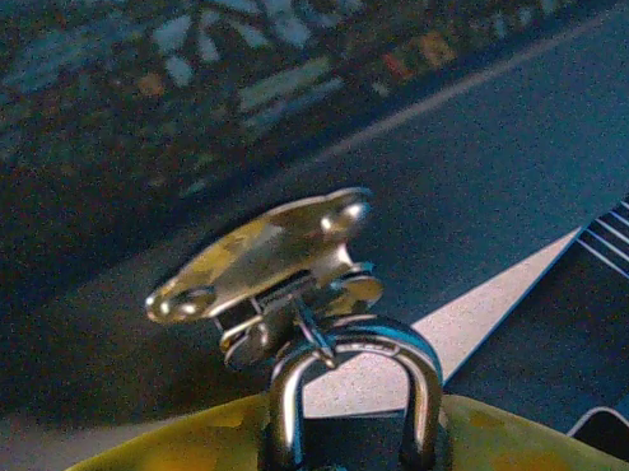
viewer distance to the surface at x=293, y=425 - 7 cm.
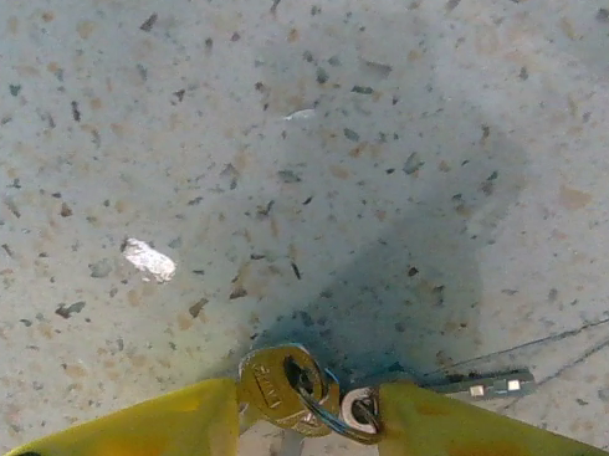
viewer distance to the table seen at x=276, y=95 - 8 cm.
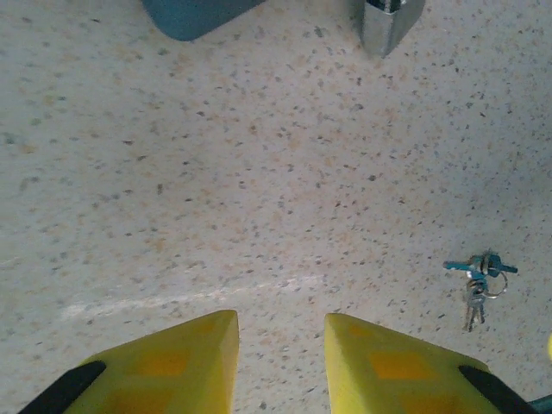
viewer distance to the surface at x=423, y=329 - 21 cm.
